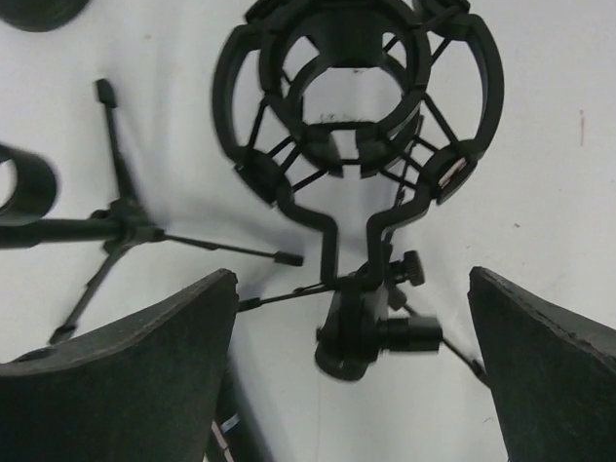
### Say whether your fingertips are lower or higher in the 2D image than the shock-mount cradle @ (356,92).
The fingertips are lower in the 2D image.

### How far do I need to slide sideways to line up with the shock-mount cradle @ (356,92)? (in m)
Looks like 0.002 meters right.

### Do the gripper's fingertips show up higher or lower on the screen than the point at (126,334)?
In the shot, the gripper's fingertips appear higher than the point at (126,334).

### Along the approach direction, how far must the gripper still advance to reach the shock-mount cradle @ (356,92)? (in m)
It's 0.197 meters.

